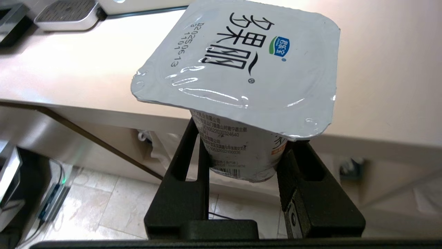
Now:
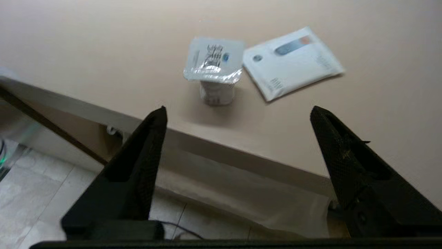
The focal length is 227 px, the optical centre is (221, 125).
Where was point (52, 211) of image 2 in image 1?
[108, 217]
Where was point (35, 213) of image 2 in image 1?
[95, 220]
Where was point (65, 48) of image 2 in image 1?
[98, 79]
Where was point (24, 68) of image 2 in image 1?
[75, 98]
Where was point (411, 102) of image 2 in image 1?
[361, 66]
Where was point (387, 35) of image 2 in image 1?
[343, 14]
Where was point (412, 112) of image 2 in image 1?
[361, 74]
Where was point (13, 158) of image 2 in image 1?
[71, 178]
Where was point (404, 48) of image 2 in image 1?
[357, 22]
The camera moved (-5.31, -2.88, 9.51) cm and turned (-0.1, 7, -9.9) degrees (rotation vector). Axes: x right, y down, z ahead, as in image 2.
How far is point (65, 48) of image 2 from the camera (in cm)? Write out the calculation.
In image 1: (98, 79)
Lens distortion: small
Corrected for the turn = (98, 79) rotated by (0.1, -7, 9.9) degrees = (70, 50)
Disparity in x = 70 - 65 = 5 px, too small to triangulate
Depth: about 35.8 cm
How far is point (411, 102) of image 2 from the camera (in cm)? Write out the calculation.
In image 1: (361, 66)
Lens distortion: small
Corrected for the turn = (361, 66) rotated by (0.1, -7, 9.9) degrees = (333, 90)
Disparity in x = 333 - 411 = -78 px
Pixels from centre = 333 - 221 = 112 px
Depth = (focal length * move right - pixels from centre * move ahead) / disparity = (227 * (-5.31) - 112 * 9.51) / (-78) = (-1205.37 - 1065.12) / (-78) = -2270.49 / (-78) = 29.1 cm
